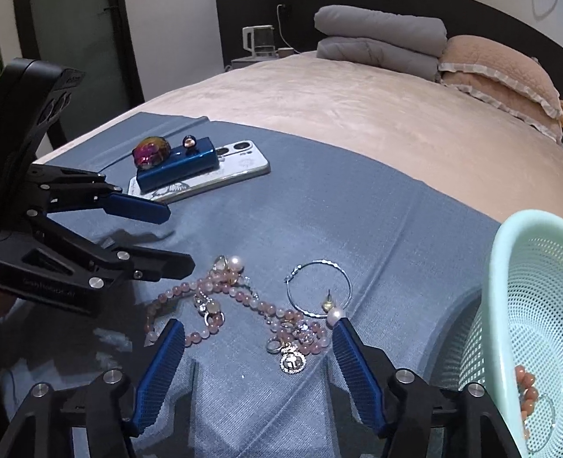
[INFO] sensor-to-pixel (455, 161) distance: 0.32 meters.
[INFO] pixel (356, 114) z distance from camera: 0.42 meters.
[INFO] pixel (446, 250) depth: 0.20 meters.
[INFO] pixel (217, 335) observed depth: 0.15 meters.
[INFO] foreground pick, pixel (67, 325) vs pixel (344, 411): Pixel (344, 411).
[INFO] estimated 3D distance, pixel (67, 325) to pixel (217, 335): 0.12 meters.
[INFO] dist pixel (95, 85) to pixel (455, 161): 1.75 meters.
